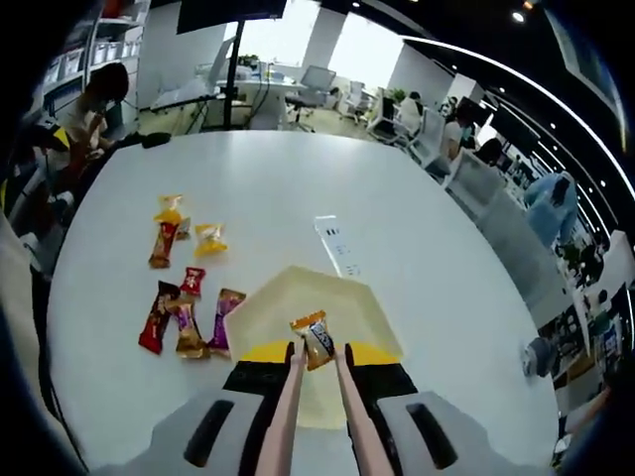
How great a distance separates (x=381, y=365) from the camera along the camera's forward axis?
0.078m

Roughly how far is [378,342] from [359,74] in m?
5.278

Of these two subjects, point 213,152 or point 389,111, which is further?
point 389,111

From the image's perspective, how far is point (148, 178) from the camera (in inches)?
13.52

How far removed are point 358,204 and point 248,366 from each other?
0.430m

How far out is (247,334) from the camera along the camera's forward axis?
0.731ft

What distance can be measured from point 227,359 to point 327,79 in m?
2.940

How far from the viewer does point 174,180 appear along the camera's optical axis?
0.361 metres

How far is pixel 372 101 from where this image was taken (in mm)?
3484

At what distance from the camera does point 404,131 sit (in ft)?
7.076

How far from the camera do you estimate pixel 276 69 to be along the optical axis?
304.4 centimetres

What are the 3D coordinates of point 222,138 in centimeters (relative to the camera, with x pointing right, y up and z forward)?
(-29.9, 32.4, 52.6)

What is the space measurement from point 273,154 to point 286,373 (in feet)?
1.806

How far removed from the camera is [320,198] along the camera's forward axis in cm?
43.8

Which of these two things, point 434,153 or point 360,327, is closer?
point 360,327

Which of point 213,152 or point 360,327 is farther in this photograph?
point 213,152

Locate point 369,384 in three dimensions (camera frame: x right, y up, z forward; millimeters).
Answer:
(18, -52, 65)
